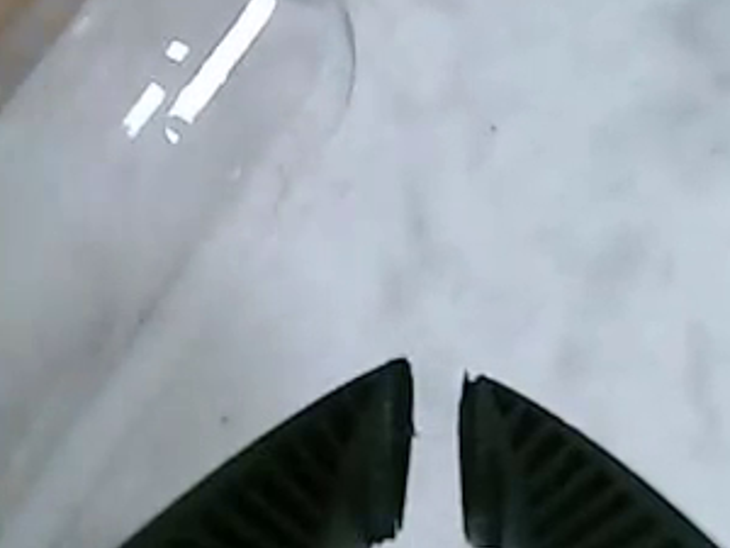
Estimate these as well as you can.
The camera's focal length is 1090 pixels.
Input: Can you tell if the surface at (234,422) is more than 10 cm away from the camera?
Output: Yes
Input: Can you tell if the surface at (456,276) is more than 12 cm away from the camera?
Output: Yes
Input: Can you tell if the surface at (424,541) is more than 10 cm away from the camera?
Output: Yes
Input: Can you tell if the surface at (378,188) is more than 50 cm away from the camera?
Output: No
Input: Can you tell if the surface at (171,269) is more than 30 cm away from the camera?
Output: No
